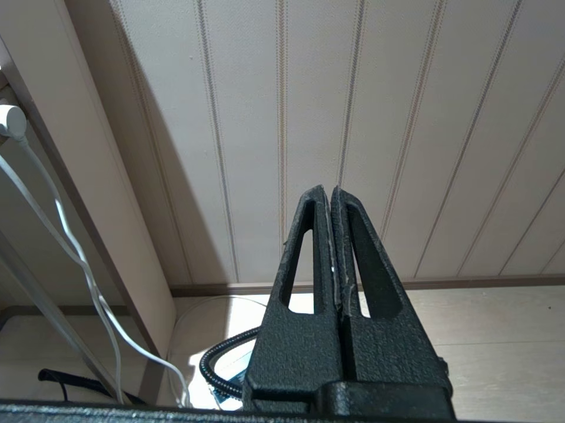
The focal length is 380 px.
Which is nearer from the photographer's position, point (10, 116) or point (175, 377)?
point (10, 116)

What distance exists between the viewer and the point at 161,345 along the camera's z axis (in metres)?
0.97

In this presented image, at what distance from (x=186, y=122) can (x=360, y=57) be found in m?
0.35

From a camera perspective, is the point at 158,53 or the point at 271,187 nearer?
the point at 158,53

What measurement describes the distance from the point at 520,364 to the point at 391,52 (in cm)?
89.4

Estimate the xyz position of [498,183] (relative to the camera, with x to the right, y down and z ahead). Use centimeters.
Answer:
(51.3, -6.6, 87.3)

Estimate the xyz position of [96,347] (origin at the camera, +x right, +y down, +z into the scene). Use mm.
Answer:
(-510, 374, 1043)

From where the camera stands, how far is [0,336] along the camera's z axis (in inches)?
42.66

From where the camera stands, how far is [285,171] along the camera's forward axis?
837 mm

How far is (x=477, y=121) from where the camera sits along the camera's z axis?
0.75 m

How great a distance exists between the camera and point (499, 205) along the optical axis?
0.92 metres

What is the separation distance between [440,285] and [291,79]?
807 millimetres

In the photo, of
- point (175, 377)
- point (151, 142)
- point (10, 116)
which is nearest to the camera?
point (10, 116)

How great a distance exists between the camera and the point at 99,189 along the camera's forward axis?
0.65m

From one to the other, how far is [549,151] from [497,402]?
0.63 m

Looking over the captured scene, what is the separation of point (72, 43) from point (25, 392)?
91.1 centimetres

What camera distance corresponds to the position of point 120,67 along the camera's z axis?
26.30 inches

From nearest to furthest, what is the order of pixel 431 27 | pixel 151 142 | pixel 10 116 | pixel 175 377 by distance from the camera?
pixel 10 116 < pixel 431 27 < pixel 151 142 < pixel 175 377

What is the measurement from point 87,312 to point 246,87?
0.84 m

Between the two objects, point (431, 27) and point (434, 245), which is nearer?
point (431, 27)

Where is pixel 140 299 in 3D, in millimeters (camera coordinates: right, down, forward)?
(-310, 194, 837)

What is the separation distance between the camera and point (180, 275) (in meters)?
1.10

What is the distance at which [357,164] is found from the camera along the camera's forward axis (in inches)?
32.53
